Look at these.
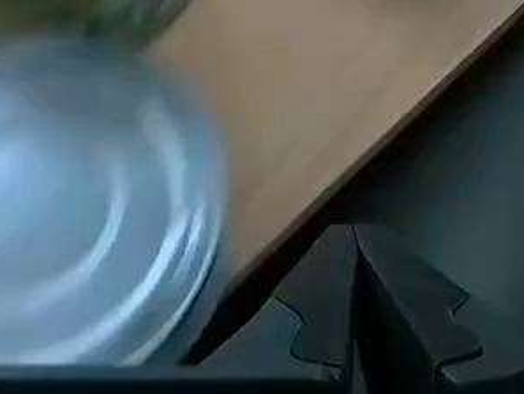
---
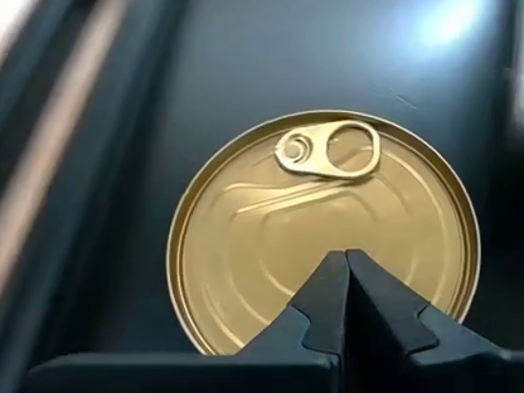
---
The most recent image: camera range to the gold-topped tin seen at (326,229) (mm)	115
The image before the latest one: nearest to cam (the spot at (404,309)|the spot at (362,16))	spot at (404,309)
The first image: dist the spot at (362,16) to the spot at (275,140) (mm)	54
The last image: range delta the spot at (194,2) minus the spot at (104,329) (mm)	67
